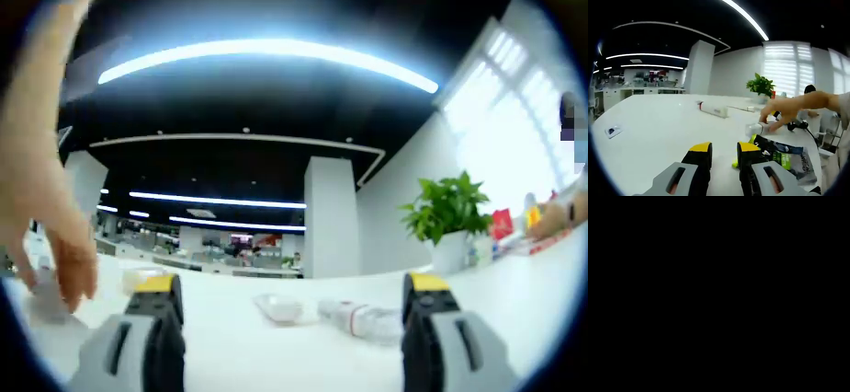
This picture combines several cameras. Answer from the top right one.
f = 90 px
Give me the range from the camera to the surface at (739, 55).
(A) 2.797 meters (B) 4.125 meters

A

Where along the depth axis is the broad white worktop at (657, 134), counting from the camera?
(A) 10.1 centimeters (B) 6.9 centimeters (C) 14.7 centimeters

C

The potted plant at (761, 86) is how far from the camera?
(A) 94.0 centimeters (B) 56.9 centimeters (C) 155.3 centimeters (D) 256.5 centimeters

A

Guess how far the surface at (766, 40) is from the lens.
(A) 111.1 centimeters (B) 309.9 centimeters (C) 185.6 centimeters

C

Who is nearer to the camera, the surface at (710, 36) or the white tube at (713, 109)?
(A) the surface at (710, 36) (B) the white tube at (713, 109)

B

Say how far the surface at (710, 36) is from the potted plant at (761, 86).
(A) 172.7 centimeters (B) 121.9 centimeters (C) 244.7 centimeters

C

